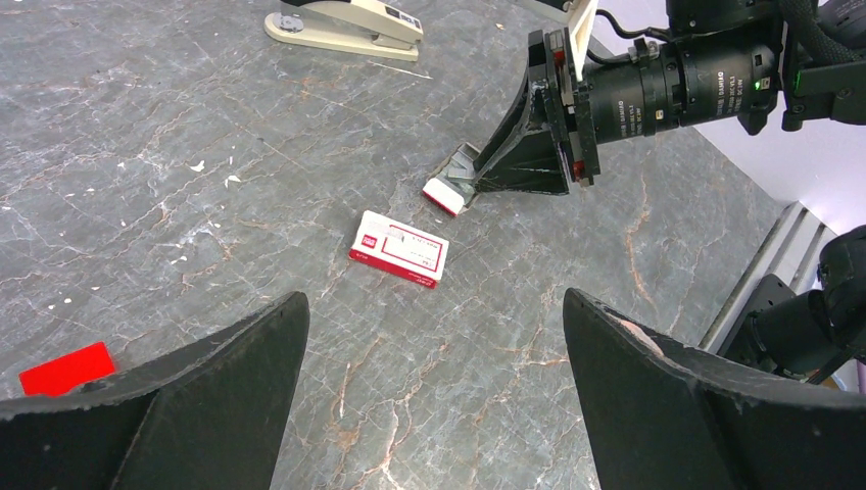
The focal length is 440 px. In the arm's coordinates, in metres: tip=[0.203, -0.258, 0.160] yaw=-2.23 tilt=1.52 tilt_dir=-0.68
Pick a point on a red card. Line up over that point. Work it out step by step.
Red card: at (82, 366)
Spot straight below the gripper: (353, 417)
Gap right in the picture: about -0.132 m
Gap up in the picture: about 0.003 m
Picture right, in the arm's axes = (cos(yaw), sin(yaw)) = (cos(-2.23), sin(-2.23)) = (-0.612, -0.790)
Picture up, in the arm's axes = (-sin(yaw), cos(yaw)) = (0.790, -0.612)
Move = gap right * picture right + gap up * picture up = -0.132 * (-0.612, -0.790) + 0.003 * (0.790, -0.612) = (0.083, 0.102) m
Target = tip + move = (0.203, -0.258) + (0.083, 0.102) = (0.286, -0.156) m
Length of the move = sqrt(0.083^2 + 0.102^2) = 0.132 m
Lined up already (within 0.02 m)? 0.132 >= 0.02, so no
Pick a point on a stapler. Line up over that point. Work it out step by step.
Stapler: at (389, 36)
Spot straight below the gripper: (353, 417)
Gap right in the picture: about -0.008 m (as if seen from straight overhead; perspective puts the point's pixel right of the landing spot)
Gap up in the picture: about 0.360 m
Picture right, in the arm's axes = (cos(yaw), sin(yaw)) = (cos(-2.23), sin(-2.23)) = (-0.612, -0.790)
Picture up, in the arm's axes = (-sin(yaw), cos(yaw)) = (0.790, -0.612)
Move = gap right * picture right + gap up * picture up = -0.008 * (-0.612, -0.790) + 0.360 * (0.790, -0.612) = (0.289, -0.214) m
Target = tip + move = (0.203, -0.258) + (0.289, -0.214) = (0.492, -0.472) m
Length of the move = sqrt(0.289^2 + (-0.214)^2) = 0.360 m
Lined up already (within 0.02 m)? 0.360 >= 0.02, so no
